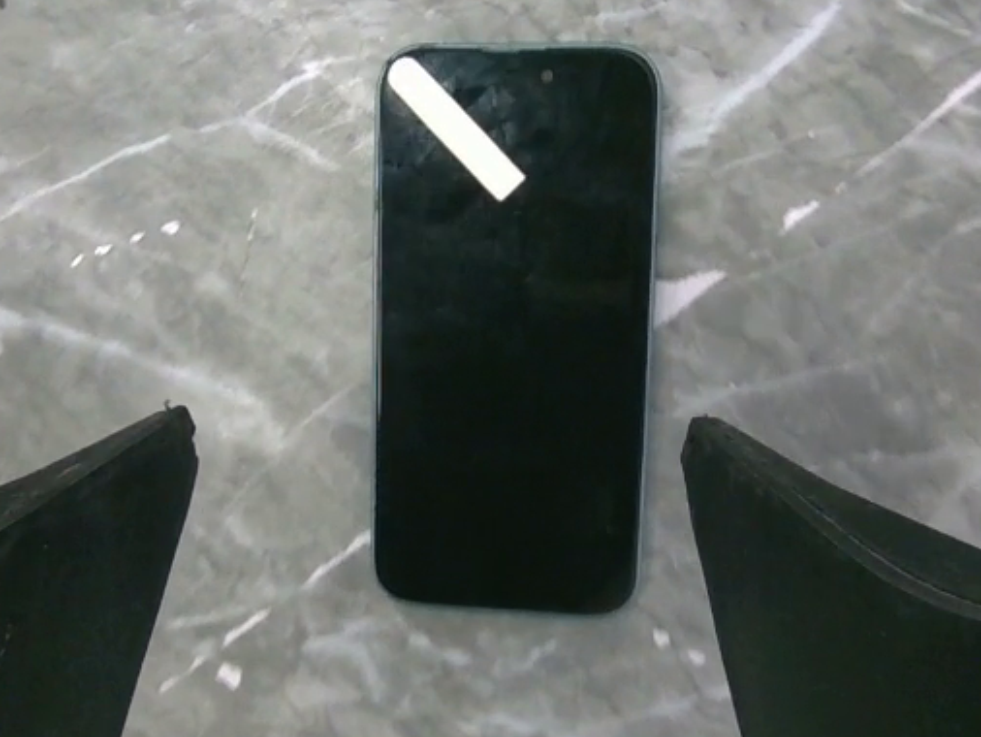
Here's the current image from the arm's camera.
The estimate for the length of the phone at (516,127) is 14.5 cm.
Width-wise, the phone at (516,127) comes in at 7.1 cm.
